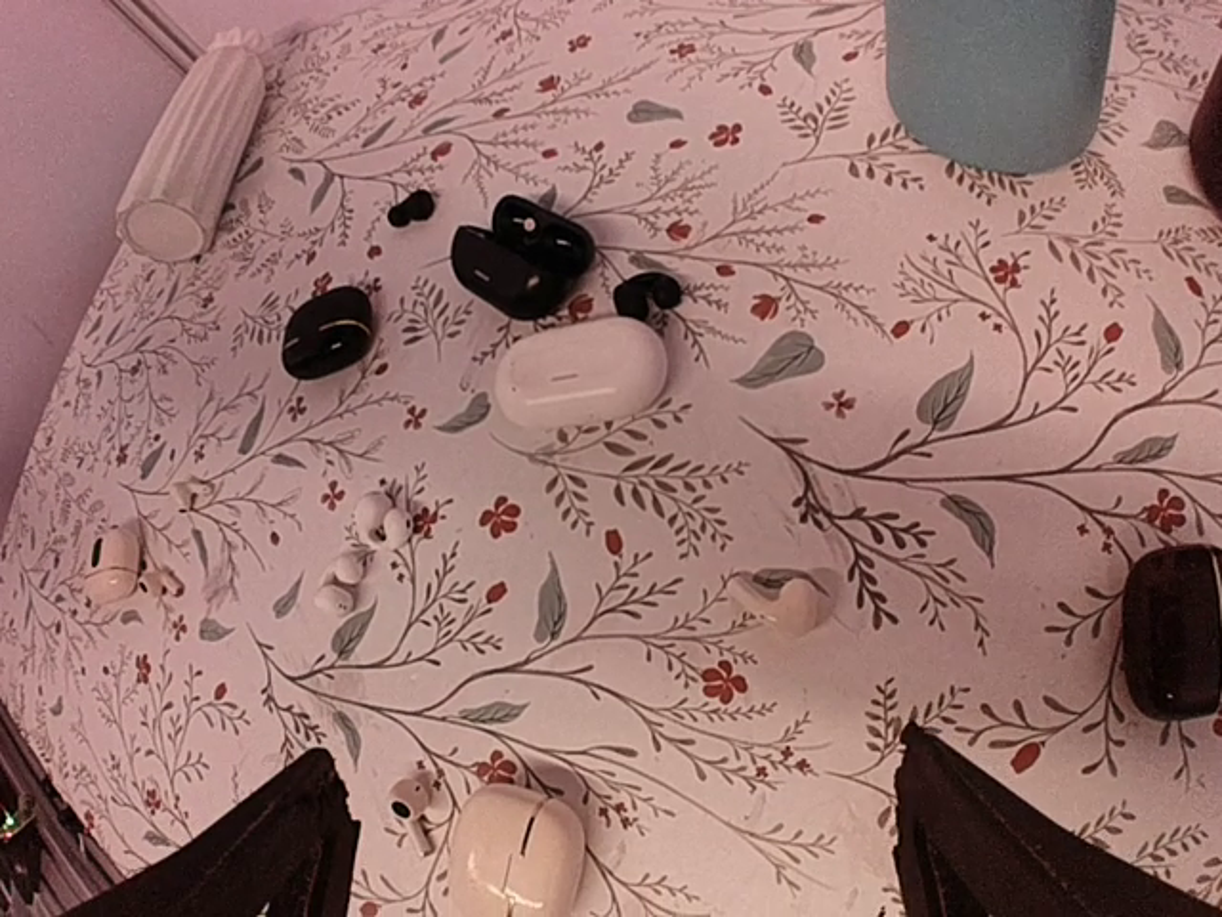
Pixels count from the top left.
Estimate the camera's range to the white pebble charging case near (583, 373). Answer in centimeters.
Approximately 22.9 cm.

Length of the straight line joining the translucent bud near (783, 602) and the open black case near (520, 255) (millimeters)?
Approximately 172 mm.

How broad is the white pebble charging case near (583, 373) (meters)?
Approximately 0.038 m.

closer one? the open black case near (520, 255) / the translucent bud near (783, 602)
The translucent bud.

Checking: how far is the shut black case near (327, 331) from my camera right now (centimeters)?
Approximately 29.0 cm.

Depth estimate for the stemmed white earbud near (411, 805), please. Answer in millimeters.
Approximately 205 mm.

